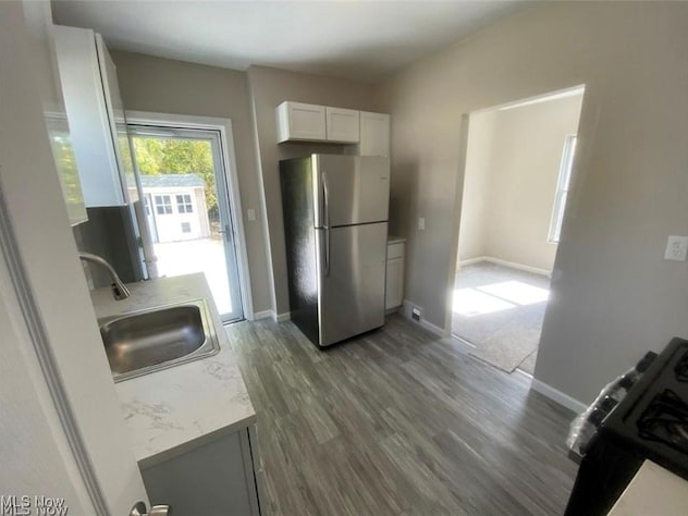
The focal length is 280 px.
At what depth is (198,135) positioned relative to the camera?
2.62 metres

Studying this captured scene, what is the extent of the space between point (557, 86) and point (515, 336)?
2.09 meters

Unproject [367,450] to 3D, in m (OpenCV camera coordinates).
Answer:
(0.13, 1.10, 1.63)

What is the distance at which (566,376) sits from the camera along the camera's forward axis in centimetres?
188

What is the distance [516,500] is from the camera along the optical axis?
1.36 metres

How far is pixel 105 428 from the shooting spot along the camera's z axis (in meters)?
0.43

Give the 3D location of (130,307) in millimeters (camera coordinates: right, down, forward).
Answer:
(-1171, 271, 1555)

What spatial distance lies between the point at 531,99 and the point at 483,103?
31cm

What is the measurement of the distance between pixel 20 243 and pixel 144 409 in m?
0.77

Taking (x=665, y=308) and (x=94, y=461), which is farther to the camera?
(x=665, y=308)

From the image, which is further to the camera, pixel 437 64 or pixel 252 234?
pixel 252 234

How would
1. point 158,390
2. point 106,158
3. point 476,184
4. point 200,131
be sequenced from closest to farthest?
point 158,390, point 106,158, point 200,131, point 476,184

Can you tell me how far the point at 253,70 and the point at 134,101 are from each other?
0.98 meters

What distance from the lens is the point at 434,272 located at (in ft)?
8.91

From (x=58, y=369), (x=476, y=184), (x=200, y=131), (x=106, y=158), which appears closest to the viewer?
(x=58, y=369)

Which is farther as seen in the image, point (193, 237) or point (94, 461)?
point (193, 237)

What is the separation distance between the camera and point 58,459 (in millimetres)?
327

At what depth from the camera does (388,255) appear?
2.92 metres

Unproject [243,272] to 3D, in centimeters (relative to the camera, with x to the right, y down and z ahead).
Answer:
(-105, 15, 297)

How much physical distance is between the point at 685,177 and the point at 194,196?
3.34 meters

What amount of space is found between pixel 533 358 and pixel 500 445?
104 centimetres

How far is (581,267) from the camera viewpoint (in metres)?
1.71

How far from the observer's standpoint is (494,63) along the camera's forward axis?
197 cm
